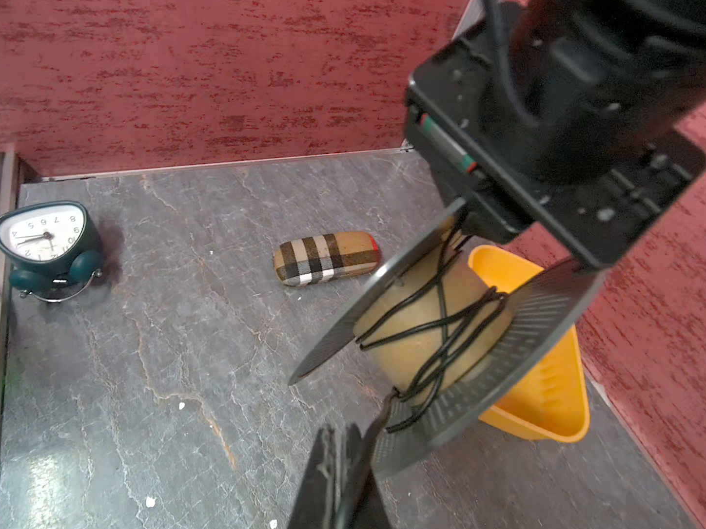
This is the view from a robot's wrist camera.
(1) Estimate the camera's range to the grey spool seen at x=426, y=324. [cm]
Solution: 19 centimetres
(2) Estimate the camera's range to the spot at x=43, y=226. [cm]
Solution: 34 centimetres
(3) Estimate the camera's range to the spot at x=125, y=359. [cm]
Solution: 35 centimetres
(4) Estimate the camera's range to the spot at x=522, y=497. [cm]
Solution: 41 centimetres
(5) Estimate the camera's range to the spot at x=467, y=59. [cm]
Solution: 14 centimetres
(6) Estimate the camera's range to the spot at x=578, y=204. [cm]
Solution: 13 centimetres
